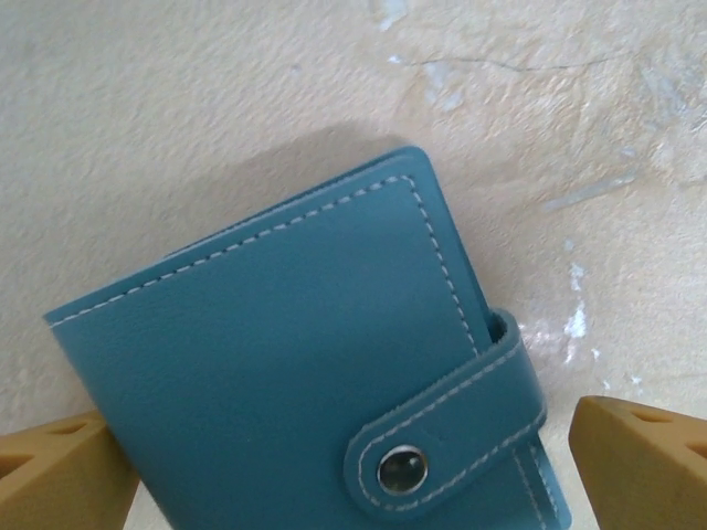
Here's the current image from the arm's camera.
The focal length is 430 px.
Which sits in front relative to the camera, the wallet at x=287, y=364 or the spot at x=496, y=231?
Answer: The wallet at x=287, y=364 is the nearer one.
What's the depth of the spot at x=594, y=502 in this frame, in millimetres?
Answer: Looks like 85 millimetres.
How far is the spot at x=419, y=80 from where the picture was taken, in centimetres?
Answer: I'd say 9.1 centimetres.
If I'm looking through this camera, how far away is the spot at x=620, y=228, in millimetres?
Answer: Looks like 103 millimetres.
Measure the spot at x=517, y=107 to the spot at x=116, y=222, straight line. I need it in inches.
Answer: They're about 3.5 inches apart.
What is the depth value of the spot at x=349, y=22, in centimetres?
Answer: I'd estimate 8.7 centimetres.
